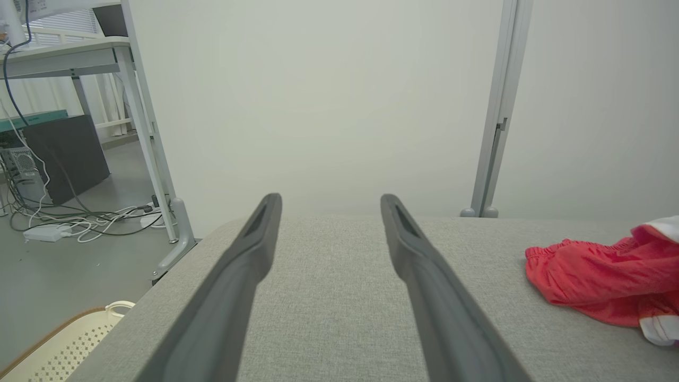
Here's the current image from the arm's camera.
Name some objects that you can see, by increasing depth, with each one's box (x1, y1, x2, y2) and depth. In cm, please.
1. black monitor: [137, 194, 282, 382]; 5.4 cm
2. black monitor: [381, 195, 530, 382]; 5.4 cm
3. black computer tower: [22, 115, 110, 204]; 142.4 cm

